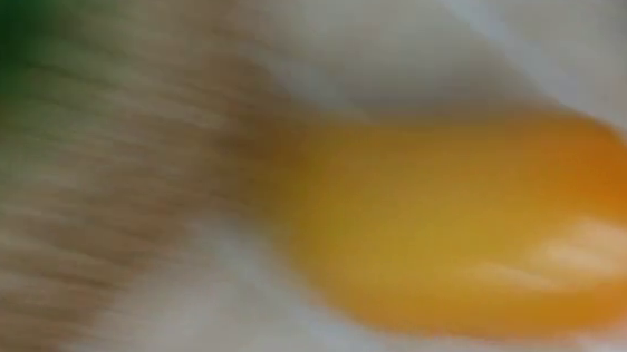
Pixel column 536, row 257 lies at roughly 9.5 in from the camera.
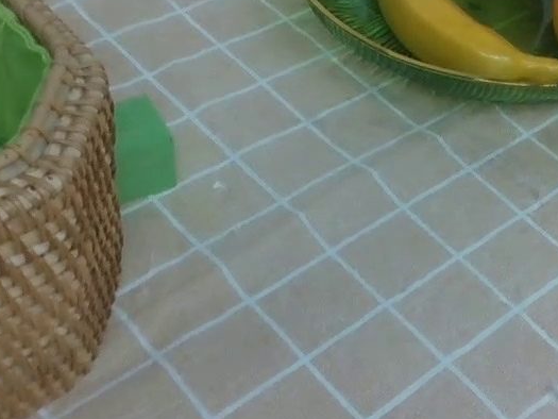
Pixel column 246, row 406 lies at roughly 16.0 in from the camera.
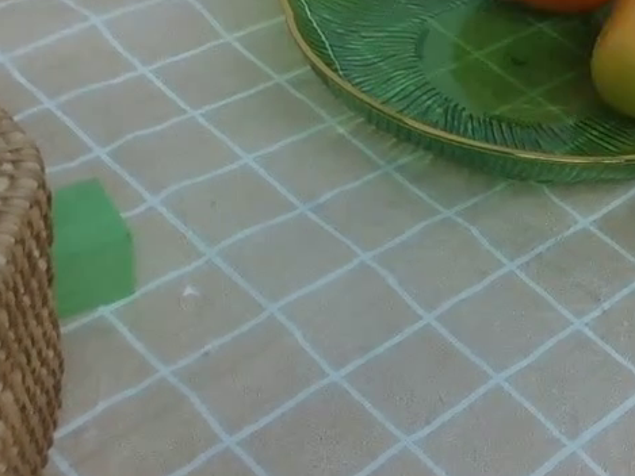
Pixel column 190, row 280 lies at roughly 19.5 in from the camera.
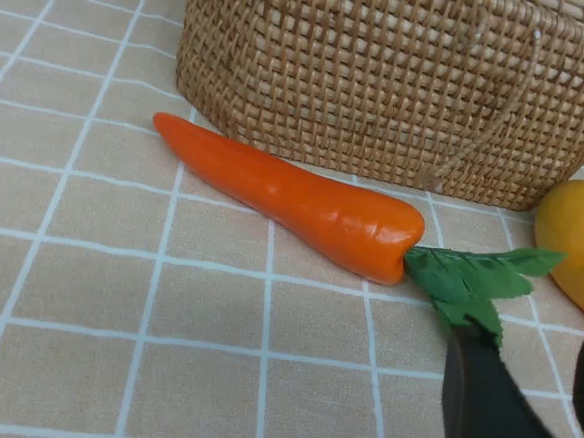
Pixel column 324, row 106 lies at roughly 11.3 in from the camera.
